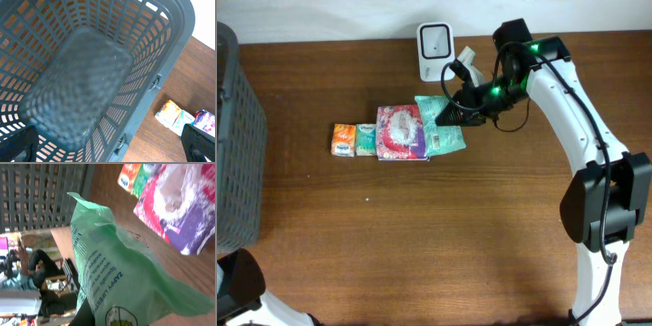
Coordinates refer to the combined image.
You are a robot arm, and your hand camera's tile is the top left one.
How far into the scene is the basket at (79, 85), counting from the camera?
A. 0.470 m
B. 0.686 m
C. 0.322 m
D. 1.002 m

A. 0.470 m

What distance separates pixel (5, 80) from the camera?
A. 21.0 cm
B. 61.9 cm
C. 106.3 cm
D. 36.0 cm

D. 36.0 cm

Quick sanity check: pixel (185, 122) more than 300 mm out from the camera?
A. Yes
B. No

A. Yes

